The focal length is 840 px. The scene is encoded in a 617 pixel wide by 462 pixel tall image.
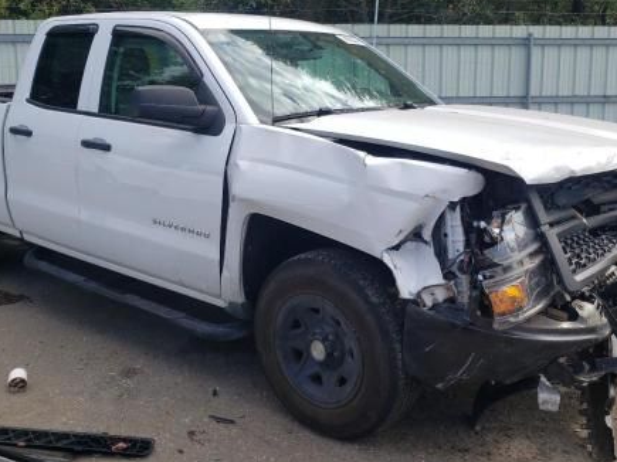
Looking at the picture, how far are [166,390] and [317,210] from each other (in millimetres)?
1509

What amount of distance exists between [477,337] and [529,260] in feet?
1.41

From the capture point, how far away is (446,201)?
3507mm

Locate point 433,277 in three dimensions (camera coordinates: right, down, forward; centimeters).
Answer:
(53, 20, 361)

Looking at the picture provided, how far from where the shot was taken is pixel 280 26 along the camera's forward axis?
5235 millimetres

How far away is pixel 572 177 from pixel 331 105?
1.42 metres

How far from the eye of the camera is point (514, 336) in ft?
11.5

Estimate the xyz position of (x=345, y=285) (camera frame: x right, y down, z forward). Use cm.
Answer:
(17, 25, 386)

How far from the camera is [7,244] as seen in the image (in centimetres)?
769

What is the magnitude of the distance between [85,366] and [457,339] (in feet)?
8.05

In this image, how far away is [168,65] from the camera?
189 inches

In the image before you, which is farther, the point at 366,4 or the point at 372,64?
the point at 366,4

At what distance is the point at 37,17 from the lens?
15.0 meters

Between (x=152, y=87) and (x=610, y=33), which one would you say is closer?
(x=152, y=87)

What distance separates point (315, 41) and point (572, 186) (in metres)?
2.03

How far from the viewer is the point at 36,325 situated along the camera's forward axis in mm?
5673

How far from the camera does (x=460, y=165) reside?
12.0ft

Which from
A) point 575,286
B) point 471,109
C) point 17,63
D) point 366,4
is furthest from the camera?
point 366,4

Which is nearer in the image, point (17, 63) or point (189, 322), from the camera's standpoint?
point (189, 322)

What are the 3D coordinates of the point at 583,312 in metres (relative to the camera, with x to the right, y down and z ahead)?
(1.21, 0.36, 3.78)

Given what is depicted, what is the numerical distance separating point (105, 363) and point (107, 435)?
1061 mm

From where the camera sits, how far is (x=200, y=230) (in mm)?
4477

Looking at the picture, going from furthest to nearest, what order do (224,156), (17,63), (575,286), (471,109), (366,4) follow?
(366,4) > (17,63) > (471,109) > (224,156) > (575,286)
